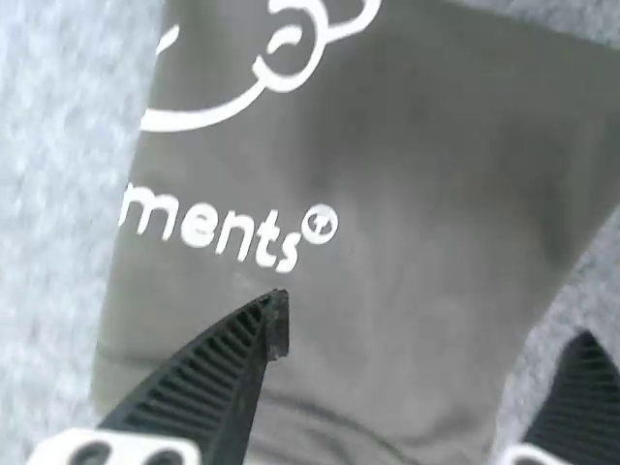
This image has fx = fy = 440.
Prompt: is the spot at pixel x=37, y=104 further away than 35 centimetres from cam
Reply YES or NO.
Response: NO

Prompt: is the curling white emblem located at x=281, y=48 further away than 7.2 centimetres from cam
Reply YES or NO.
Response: YES

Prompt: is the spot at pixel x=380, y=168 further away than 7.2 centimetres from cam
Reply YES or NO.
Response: YES

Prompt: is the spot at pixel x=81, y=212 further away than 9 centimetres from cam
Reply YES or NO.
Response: YES

